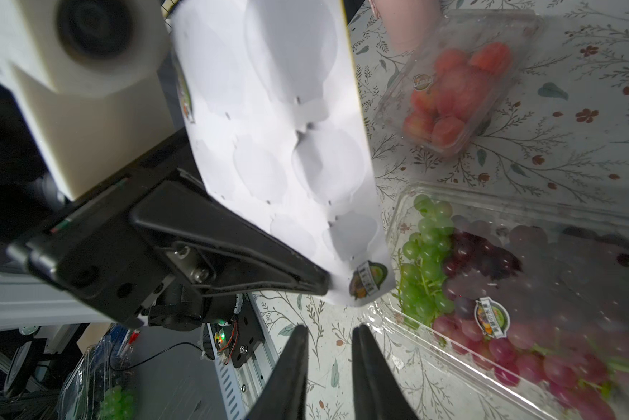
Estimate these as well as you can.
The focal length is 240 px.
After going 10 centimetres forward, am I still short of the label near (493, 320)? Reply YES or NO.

NO

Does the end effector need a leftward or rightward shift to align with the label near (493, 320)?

right

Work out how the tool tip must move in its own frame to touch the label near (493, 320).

right by 11.1 centimetres, down by 5.7 centimetres and forward by 5.4 centimetres

